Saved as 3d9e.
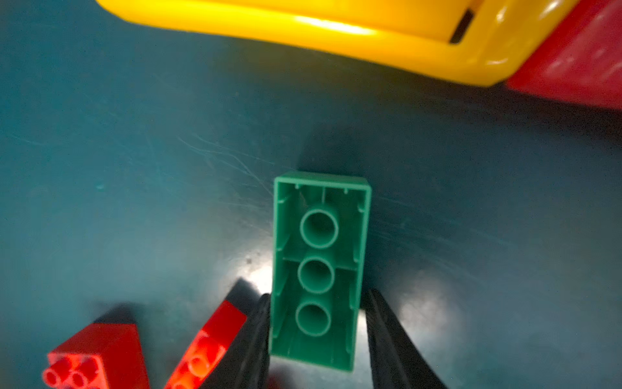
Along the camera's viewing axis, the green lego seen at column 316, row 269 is 8.9cm out.
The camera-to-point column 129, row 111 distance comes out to 10.7cm.
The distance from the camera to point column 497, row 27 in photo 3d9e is 4.9cm.
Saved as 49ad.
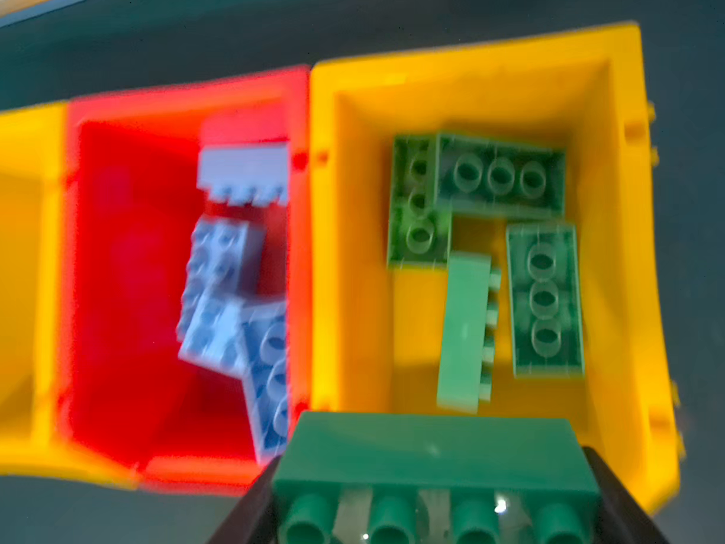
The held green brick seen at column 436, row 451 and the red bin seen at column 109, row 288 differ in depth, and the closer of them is the held green brick.
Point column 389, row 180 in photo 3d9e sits 9.3cm from the camera.
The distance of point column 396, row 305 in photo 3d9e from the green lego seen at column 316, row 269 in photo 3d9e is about 4.2cm.
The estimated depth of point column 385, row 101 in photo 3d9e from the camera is 8.9cm.
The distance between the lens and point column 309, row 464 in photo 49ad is 8.0cm.
